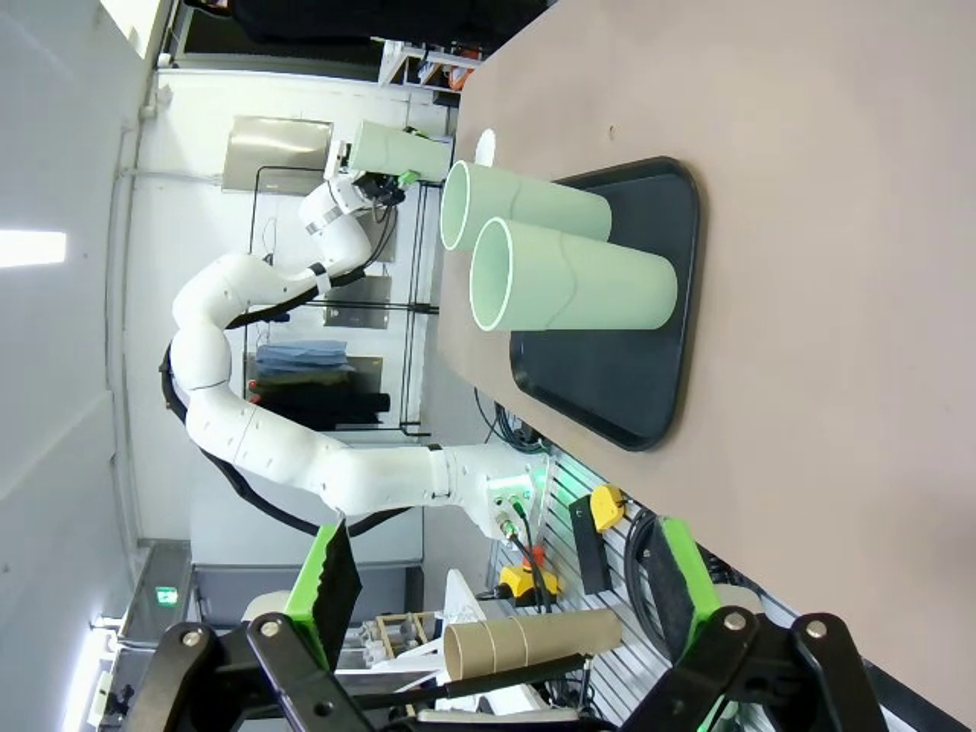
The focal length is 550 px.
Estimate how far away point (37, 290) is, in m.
2.232
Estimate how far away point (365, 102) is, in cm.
392.8
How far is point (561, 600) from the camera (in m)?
0.904
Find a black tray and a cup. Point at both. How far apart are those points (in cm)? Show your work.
Black tray: at (612, 380), depth ≈ 53.6 cm
Cup: at (479, 194), depth ≈ 47.1 cm
Gap across the image ≈ 20.9 cm
Depth gap = 53.6 − 47.1 = 6.5 cm
Total distance = √(gap across the image² + depth gap²) = √(20.9² + 6.5²) = 21.9 cm
